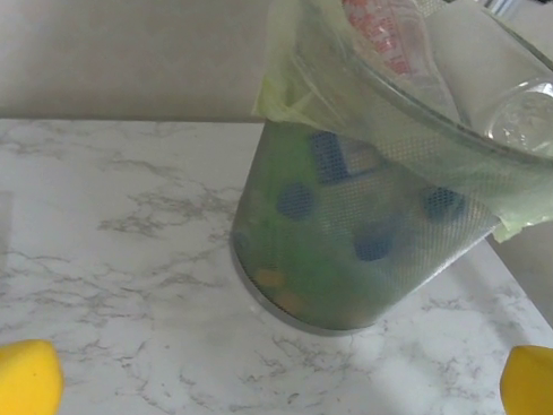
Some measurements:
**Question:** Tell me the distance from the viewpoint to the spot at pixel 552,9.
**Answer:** 64.5 cm

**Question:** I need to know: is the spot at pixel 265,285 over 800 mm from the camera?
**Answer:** No

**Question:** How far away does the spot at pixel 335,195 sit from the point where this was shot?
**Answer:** 33.5 cm

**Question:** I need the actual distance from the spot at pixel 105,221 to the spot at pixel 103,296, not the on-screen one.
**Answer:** 9.1 cm

